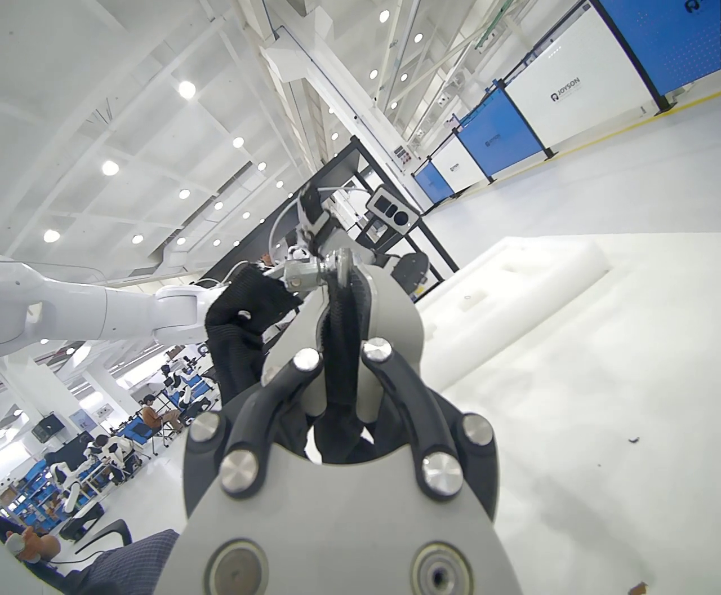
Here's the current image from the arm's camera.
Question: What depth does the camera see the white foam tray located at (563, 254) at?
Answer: Roughly 33.6 centimeters.

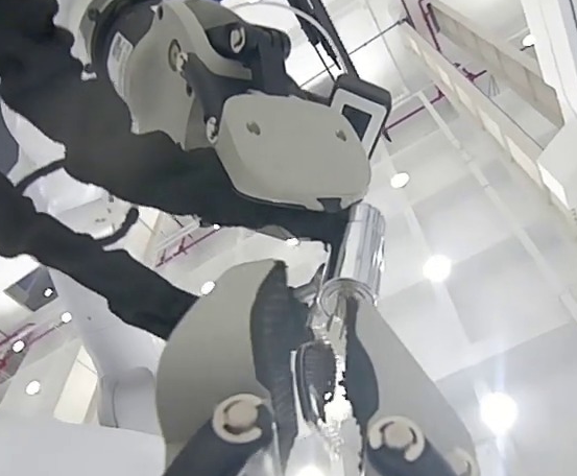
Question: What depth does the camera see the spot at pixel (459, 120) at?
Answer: Roughly 701.8 centimeters.

